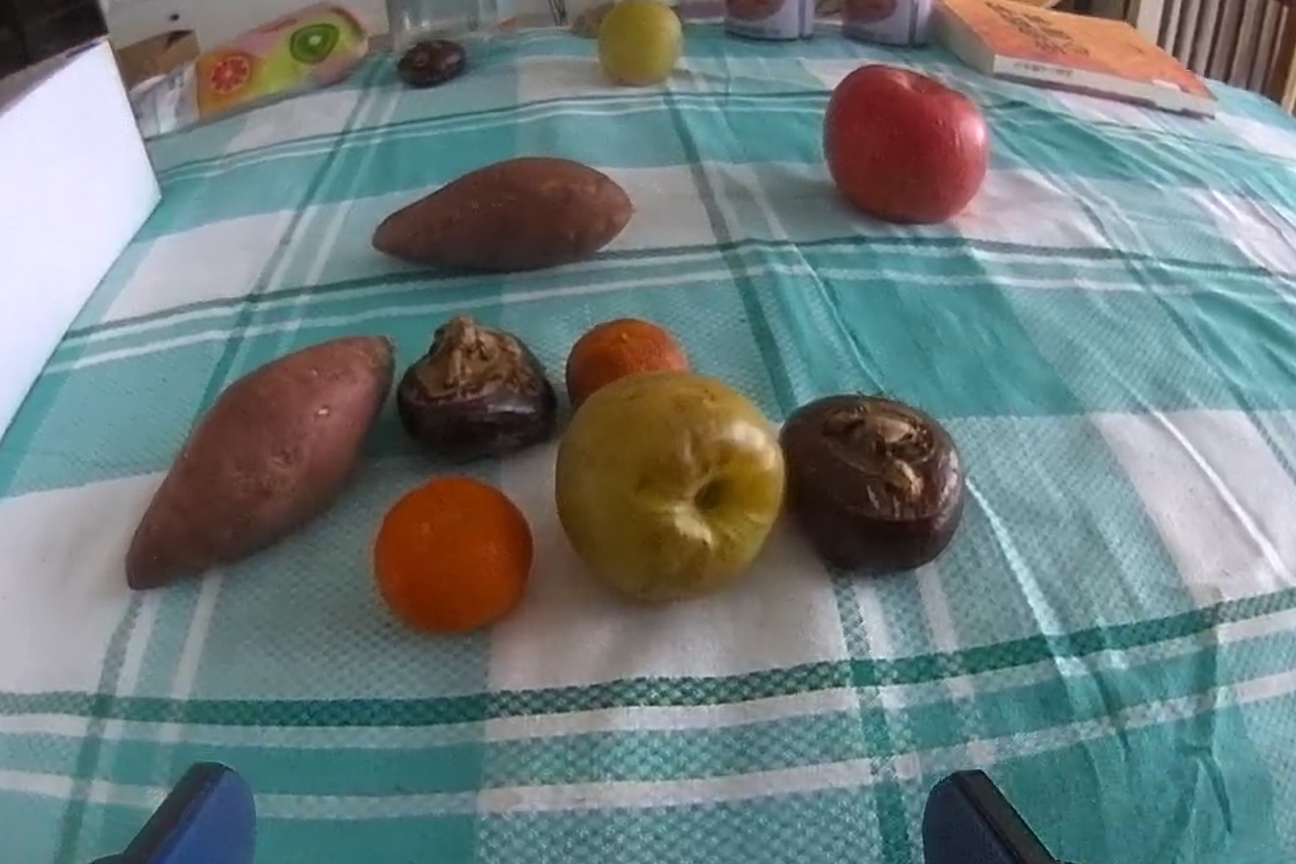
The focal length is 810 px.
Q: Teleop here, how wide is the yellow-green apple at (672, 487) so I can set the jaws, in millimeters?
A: 47 millimeters.
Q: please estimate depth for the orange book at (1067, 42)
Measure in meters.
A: 0.421 meters.
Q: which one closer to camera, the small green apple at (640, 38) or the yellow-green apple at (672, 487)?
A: The yellow-green apple.
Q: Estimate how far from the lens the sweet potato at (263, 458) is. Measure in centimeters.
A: 18.3 centimeters.
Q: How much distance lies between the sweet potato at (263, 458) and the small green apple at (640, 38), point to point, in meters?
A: 0.332 meters.
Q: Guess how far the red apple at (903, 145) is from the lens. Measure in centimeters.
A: 25.4 centimeters.
